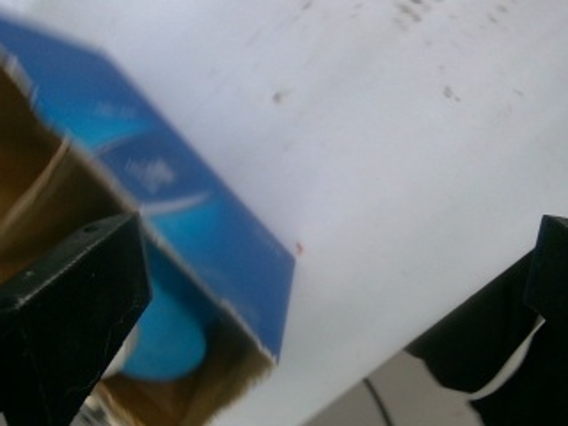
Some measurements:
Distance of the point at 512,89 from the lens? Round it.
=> About 31 centimetres.
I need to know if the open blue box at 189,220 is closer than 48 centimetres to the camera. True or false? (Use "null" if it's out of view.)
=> True.
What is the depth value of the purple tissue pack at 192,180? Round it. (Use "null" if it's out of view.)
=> null
